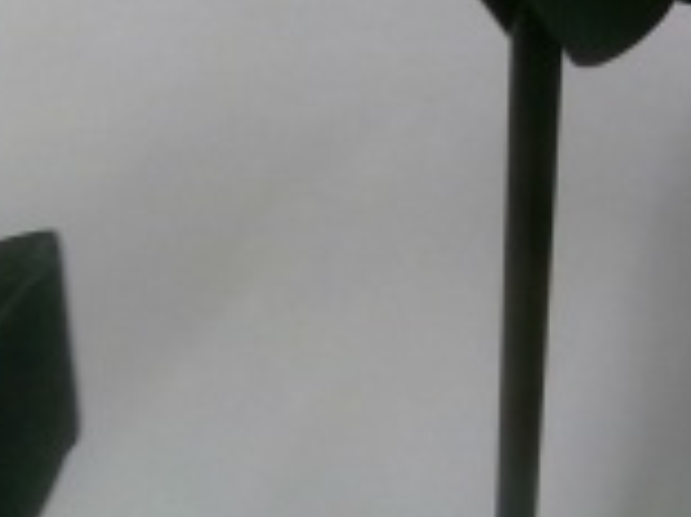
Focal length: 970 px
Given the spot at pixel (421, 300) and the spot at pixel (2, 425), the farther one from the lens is the spot at pixel (421, 300).
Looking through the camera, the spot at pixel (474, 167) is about 35 cm away.
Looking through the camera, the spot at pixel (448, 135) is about 36 cm away.
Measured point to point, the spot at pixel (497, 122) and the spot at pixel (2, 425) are 32 cm apart.
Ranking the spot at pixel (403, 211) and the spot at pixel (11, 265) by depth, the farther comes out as the spot at pixel (403, 211).
